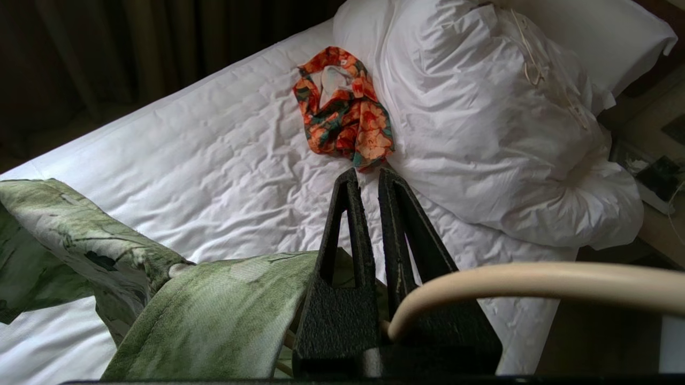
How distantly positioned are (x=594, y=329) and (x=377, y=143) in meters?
1.578

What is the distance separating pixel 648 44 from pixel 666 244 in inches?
29.81

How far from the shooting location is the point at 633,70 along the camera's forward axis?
104.7 cm

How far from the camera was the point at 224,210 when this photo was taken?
2.641 ft

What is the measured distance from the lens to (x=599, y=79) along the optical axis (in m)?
1.098

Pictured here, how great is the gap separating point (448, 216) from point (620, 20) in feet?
2.505

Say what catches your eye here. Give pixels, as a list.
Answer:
- cream wire hanger (535,281)

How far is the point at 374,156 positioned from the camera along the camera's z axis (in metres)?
0.914

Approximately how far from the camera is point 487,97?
834mm

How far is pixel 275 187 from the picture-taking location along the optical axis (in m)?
0.876

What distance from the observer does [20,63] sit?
52.28 inches

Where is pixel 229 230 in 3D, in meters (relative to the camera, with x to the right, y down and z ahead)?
(-0.259, 0.084, 0.782)

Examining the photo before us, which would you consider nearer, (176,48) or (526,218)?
(526,218)

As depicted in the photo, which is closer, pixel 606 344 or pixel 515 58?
pixel 515 58

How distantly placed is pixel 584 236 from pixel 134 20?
173.9 centimetres

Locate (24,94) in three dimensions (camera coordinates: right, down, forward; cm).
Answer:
(-130.9, -40.9, 139.9)

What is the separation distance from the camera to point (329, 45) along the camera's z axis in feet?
3.944
